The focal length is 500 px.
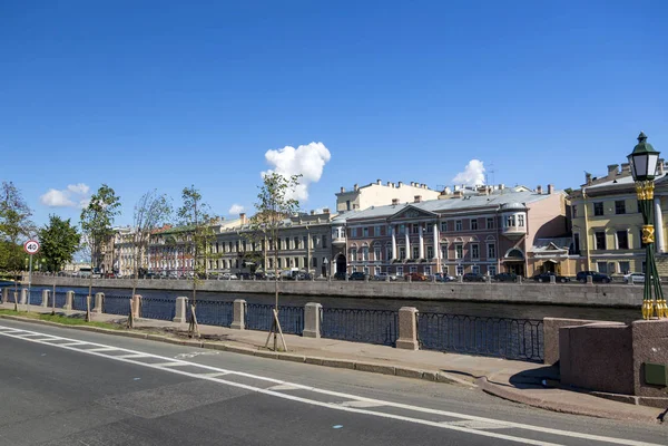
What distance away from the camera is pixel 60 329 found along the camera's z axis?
20062 millimetres

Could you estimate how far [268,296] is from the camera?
6481cm

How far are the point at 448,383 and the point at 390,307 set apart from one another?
40.8 m

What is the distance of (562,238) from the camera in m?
65.1

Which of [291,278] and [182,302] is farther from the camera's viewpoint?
[291,278]

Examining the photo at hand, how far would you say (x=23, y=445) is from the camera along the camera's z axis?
6336mm

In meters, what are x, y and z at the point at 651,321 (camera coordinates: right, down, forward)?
(4.81, 1.49, 7.55)

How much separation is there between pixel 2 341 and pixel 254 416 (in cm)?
1277

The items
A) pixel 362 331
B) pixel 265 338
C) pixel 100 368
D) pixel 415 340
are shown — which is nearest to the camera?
pixel 100 368

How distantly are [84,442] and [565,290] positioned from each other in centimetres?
4540

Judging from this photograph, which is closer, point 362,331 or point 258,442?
point 258,442

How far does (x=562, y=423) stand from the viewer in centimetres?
710

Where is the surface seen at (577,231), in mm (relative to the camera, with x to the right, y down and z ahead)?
(29826, 1024, 61188)

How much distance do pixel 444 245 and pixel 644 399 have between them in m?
66.9

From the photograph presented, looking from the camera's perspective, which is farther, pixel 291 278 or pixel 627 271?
pixel 291 278

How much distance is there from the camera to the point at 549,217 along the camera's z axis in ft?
222

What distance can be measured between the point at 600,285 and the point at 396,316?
33.6 meters

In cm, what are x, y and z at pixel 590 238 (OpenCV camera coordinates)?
(3063, 179, 5956)

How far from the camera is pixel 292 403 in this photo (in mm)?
8273

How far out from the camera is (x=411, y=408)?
7.88 meters

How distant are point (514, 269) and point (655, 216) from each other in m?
17.3

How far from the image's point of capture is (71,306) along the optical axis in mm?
30359

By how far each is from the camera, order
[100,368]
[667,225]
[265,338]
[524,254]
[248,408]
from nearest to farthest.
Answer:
1. [248,408]
2. [100,368]
3. [265,338]
4. [667,225]
5. [524,254]
